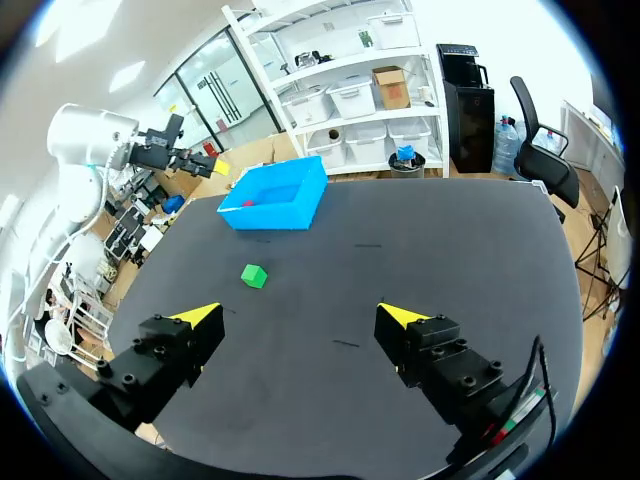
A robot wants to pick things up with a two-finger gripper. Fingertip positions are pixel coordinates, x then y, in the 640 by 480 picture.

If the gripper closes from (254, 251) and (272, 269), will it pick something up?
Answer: No

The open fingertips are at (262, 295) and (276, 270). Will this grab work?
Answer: No

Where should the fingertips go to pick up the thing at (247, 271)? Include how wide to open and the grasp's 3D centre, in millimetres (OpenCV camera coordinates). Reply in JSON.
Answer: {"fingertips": [[249, 294], [264, 264]], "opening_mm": 64, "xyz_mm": [-91, 83, 369]}

